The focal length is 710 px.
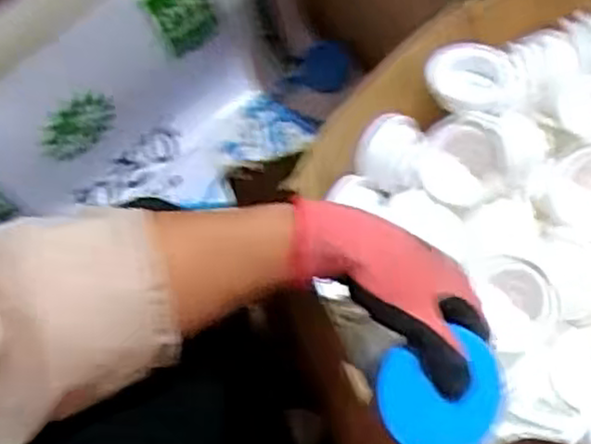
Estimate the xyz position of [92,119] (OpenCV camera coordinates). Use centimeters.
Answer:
(-24.4, -12.4, 97.3)

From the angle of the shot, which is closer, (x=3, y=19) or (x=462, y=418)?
(x=462, y=418)

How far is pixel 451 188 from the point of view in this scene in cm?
62.0

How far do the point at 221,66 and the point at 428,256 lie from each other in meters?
0.661

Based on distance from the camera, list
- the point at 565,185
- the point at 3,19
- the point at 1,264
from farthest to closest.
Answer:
the point at 3,19, the point at 565,185, the point at 1,264

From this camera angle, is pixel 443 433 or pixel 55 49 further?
pixel 55 49

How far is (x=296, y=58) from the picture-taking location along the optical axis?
3.663 ft

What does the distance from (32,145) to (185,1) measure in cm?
25.6

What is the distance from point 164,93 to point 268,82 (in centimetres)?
15.2

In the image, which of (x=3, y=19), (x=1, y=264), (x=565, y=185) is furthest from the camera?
(x=3, y=19)

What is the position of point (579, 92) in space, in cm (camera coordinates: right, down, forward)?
(26.8, -12.4, 64.6)

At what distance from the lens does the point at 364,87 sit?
0.598 metres

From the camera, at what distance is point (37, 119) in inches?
37.20

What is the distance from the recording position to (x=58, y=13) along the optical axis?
88.6 centimetres

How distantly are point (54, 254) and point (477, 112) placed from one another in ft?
1.197

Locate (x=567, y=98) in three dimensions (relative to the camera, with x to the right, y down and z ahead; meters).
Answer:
(0.258, -0.119, 0.652)

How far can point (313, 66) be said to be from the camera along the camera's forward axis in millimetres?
1098

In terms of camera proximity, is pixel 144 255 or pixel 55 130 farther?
pixel 55 130

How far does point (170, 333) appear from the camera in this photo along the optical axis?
1.415ft

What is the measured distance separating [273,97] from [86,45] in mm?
274

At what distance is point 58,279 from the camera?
40.7 centimetres

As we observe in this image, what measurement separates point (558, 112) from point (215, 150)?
56.8 cm

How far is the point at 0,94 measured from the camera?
0.929 meters
